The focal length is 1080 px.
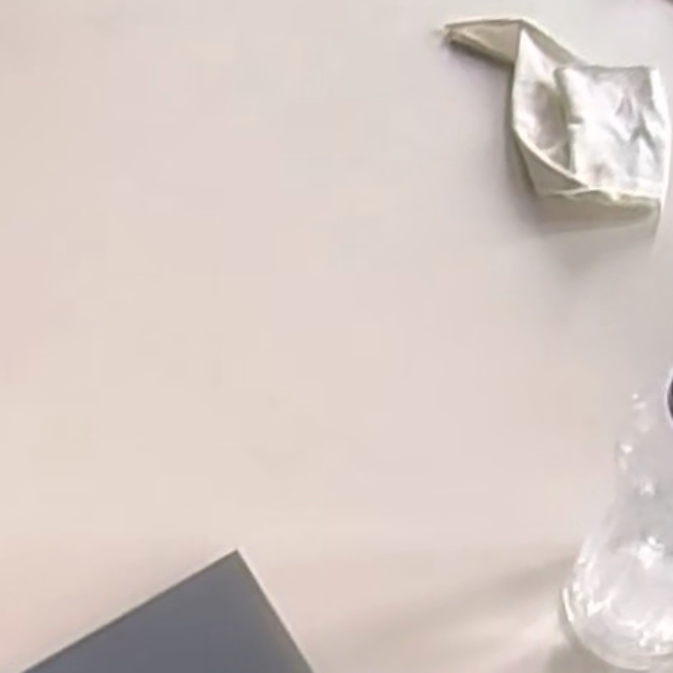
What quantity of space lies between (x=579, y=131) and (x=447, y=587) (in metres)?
0.33

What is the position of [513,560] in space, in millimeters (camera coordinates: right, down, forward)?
(94, 119, 564)

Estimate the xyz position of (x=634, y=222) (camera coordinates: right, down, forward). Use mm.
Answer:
(191, -73, 687)

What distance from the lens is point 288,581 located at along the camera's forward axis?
56.2 centimetres

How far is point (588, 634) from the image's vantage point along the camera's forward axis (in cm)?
52.1

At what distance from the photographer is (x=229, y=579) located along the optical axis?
546 millimetres

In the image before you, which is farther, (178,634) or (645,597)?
(178,634)

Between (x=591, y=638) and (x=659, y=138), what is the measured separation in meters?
0.36

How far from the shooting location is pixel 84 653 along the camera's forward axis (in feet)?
1.74

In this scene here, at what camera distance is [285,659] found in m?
0.53

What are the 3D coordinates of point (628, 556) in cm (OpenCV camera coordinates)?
(13.4, 10.1, 48.5)

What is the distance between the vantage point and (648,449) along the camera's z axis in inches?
18.45

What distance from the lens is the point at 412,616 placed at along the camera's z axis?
0.55m

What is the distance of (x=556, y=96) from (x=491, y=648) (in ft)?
1.27

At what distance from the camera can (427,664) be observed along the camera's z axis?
0.53 meters

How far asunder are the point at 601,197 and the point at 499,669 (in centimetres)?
30.1

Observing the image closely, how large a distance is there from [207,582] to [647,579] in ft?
0.72

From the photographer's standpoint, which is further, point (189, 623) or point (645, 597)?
point (189, 623)

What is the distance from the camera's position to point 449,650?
536 millimetres

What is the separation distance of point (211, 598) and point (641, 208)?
362 mm
